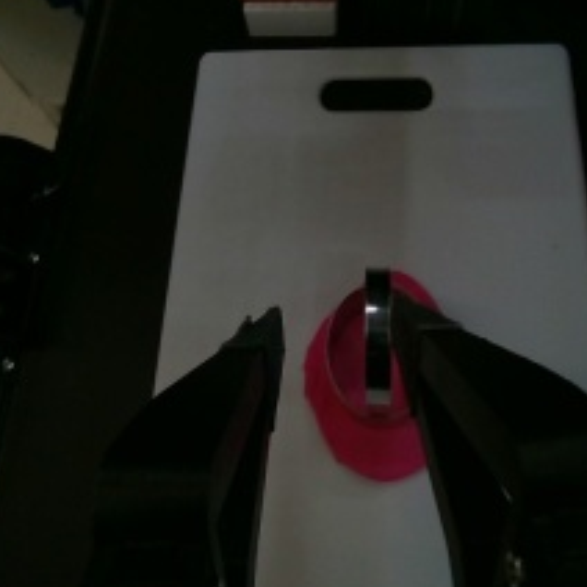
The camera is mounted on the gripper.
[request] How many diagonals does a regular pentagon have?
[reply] A regular pentagon has five diagonals.
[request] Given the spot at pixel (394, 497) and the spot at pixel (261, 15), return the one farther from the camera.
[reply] The spot at pixel (261, 15)
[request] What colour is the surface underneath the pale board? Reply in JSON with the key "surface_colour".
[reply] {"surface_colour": "black"}
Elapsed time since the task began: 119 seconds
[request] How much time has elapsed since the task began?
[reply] 119 seconds
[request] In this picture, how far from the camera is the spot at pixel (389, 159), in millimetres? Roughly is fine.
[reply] Approximately 289 mm
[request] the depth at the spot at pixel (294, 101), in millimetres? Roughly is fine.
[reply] Approximately 316 mm
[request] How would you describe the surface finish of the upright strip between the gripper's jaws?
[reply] Shiny and metallic
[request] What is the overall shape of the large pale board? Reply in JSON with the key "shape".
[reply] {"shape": "rectangle with rounded corners"}
